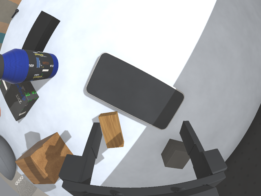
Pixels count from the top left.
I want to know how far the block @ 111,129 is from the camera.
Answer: 18.1 centimeters
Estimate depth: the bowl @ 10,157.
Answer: 19.4 centimeters
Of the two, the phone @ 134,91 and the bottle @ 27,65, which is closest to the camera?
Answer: The bottle
